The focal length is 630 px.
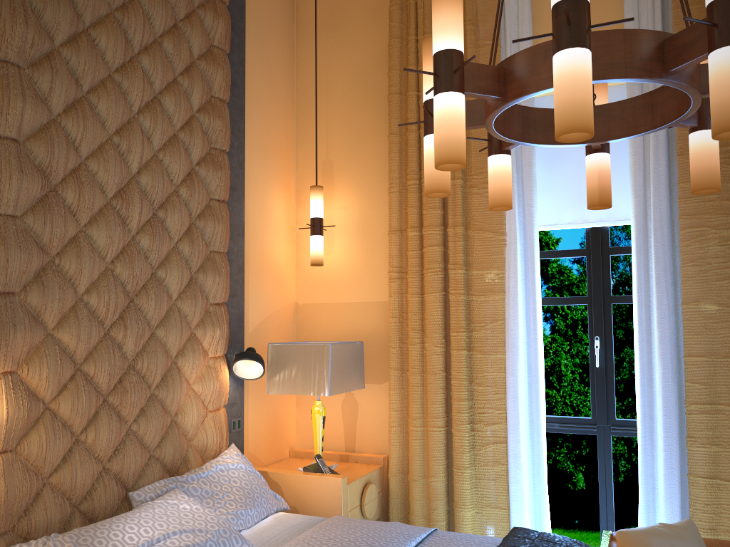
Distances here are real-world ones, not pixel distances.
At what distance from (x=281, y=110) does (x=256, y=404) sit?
2009 millimetres

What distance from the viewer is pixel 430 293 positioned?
12.6 ft

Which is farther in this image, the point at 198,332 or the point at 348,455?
the point at 348,455

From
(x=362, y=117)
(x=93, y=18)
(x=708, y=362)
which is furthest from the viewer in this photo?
(x=362, y=117)

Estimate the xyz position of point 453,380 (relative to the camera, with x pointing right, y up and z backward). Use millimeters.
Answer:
(524, -559, -3761)

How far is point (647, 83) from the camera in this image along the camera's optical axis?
352 centimetres

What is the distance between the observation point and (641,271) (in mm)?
3493

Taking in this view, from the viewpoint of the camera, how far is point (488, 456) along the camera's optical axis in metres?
3.73

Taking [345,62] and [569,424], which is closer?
[569,424]

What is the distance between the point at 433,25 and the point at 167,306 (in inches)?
78.3

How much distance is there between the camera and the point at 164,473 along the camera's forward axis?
10.1 ft

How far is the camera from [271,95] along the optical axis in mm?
4271

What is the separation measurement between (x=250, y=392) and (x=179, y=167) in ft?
4.81

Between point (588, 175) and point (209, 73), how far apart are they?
7.21ft

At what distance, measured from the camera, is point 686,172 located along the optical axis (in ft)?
11.1

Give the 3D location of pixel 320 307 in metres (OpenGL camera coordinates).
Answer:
(-0.31, -0.14, -4.39)

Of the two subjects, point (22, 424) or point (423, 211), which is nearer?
point (22, 424)

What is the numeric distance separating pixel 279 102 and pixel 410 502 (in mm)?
2778

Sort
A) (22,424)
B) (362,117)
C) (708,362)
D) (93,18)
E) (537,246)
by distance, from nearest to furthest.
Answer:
1. (22,424)
2. (93,18)
3. (708,362)
4. (537,246)
5. (362,117)

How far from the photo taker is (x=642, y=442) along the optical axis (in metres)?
3.44

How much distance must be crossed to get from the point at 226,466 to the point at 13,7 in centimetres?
224

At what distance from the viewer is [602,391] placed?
3.84 metres

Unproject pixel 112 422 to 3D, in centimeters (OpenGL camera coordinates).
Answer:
(-111, -59, -277)
